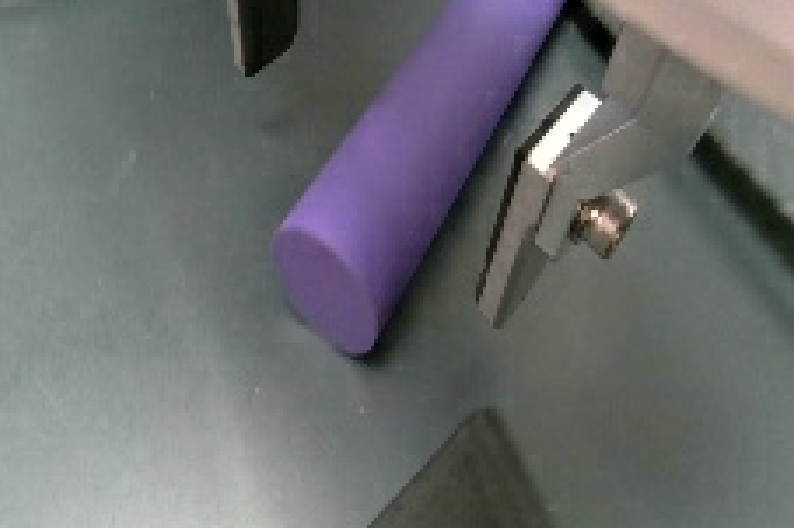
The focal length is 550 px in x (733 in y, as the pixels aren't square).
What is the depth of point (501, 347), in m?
0.151
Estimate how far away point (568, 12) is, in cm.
22.1
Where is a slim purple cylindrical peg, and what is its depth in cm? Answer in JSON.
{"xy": [344, 257], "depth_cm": 12.5}
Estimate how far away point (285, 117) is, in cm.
19.2
